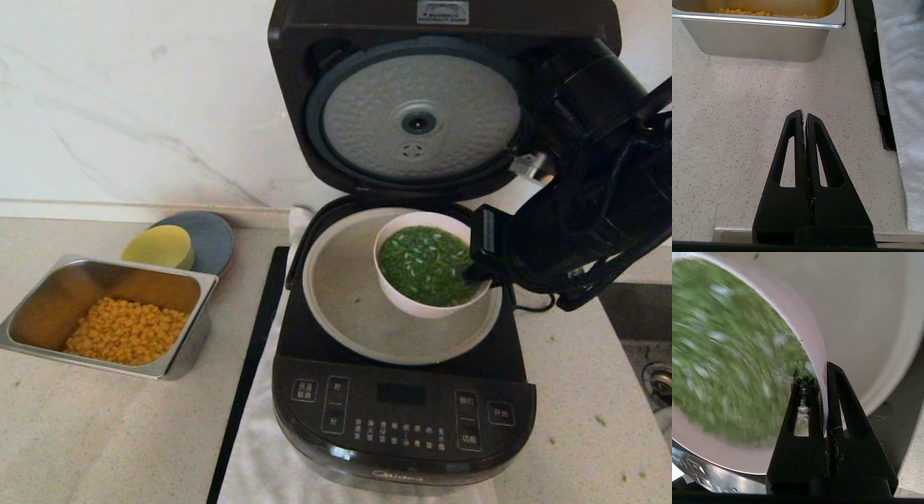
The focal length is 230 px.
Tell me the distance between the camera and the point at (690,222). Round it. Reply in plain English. It's 10 inches away.
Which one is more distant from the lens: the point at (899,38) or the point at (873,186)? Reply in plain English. The point at (899,38) is deeper.
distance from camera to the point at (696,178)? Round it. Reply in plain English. 10 inches.
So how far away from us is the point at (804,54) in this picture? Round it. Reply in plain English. Approximately 13 inches.
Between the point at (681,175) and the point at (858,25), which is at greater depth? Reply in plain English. That's the point at (858,25).
